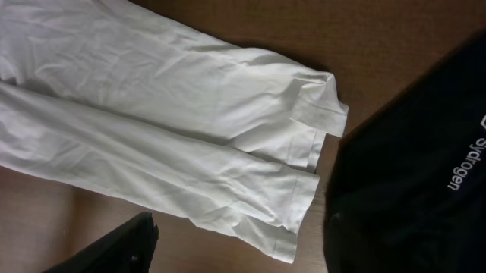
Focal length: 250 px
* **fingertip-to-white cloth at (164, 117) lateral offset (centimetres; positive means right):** -10.3
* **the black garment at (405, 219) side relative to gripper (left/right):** right
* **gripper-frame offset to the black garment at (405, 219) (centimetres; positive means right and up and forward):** [18.6, -13.0, 14.1]
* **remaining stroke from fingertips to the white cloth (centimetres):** 23.5
